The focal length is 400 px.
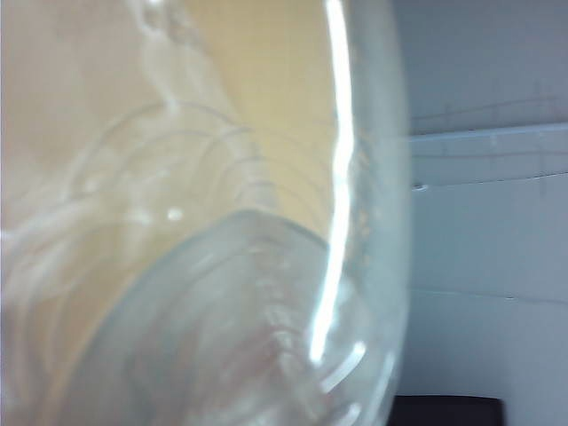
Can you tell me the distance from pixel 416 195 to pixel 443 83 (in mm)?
453

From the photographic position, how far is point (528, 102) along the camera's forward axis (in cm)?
148.7

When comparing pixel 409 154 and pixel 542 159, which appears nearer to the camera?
pixel 542 159

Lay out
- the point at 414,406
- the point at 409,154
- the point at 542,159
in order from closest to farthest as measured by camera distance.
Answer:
the point at 414,406, the point at 542,159, the point at 409,154

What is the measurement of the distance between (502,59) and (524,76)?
0.345 ft

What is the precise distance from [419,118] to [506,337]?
2.987ft

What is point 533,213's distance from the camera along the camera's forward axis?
4.883ft

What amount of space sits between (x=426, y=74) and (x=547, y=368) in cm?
120.6

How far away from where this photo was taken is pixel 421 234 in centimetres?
165.2

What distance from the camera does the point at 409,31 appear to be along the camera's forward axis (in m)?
1.655

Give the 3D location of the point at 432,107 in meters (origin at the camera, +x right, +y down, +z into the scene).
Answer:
(0.576, -0.417, 1.627)

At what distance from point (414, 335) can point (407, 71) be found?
3.548 feet

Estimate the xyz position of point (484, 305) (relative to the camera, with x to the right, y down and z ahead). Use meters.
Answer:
(0.750, 0.361, 1.560)

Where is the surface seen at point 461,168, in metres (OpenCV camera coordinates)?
(0.675, -0.171, 1.589)

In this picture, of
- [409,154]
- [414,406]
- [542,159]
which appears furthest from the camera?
[409,154]

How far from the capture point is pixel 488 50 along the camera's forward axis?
1.536 m

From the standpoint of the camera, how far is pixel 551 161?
1.460 meters

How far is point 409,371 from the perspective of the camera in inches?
65.55

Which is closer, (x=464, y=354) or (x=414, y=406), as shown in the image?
(x=414, y=406)

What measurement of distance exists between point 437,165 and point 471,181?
143mm

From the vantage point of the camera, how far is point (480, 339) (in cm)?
156.5

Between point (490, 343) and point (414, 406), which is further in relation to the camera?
point (490, 343)

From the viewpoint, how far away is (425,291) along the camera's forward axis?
64.74 inches
